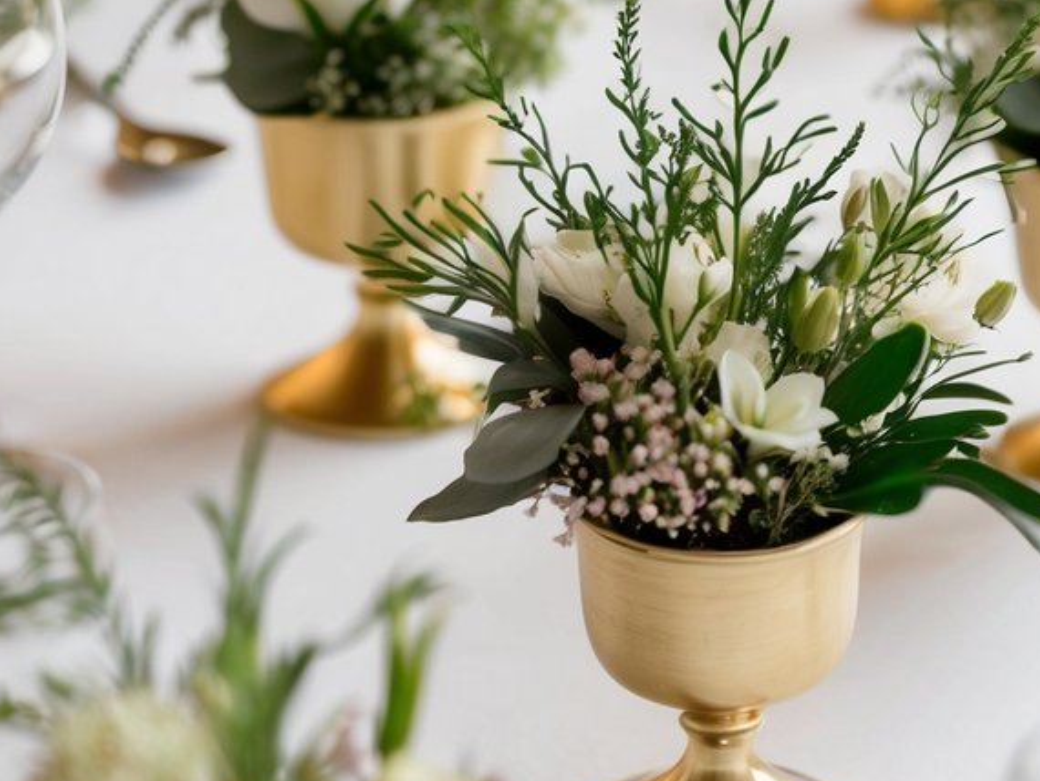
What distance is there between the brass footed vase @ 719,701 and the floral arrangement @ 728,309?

11.5 cm

